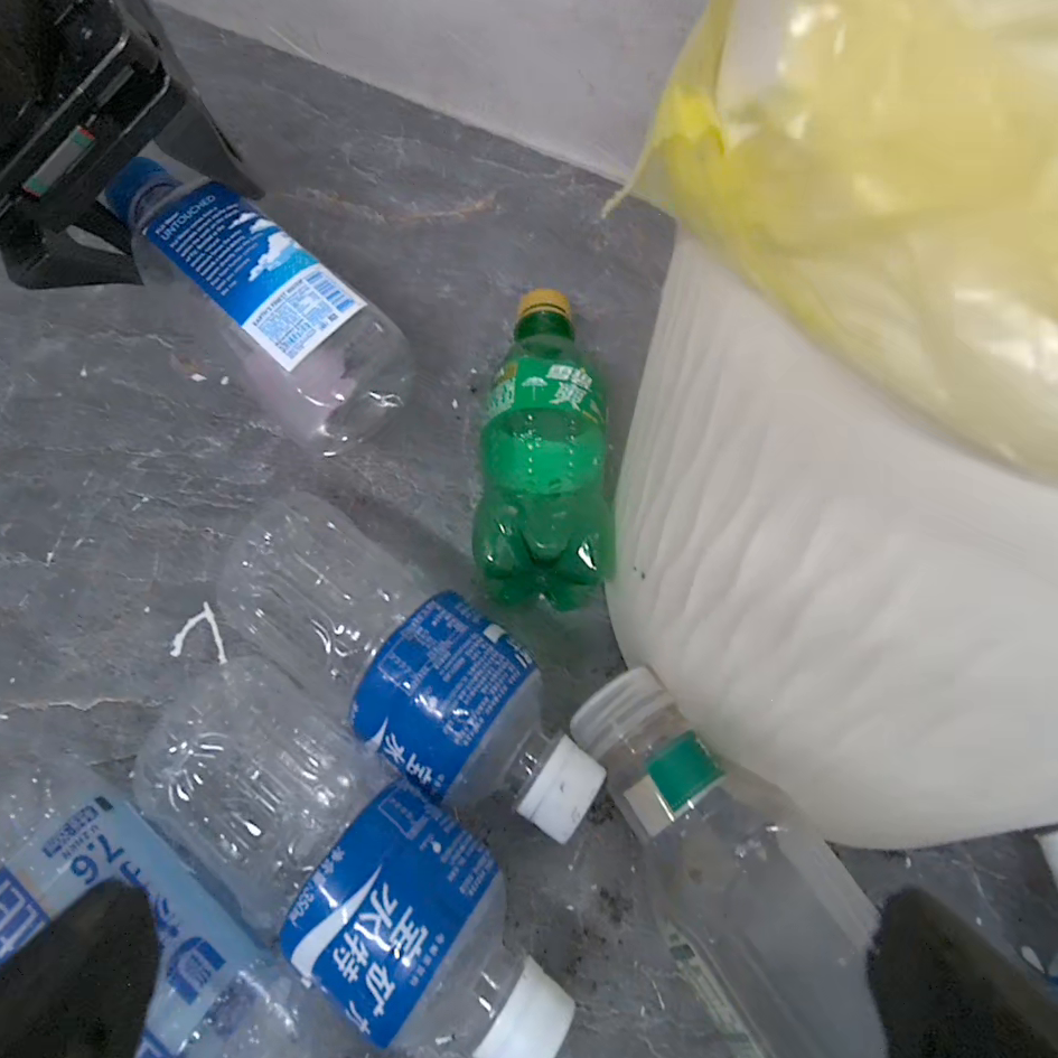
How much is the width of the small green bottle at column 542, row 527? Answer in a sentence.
The small green bottle at column 542, row 527 is roughly 0.06 meters across.
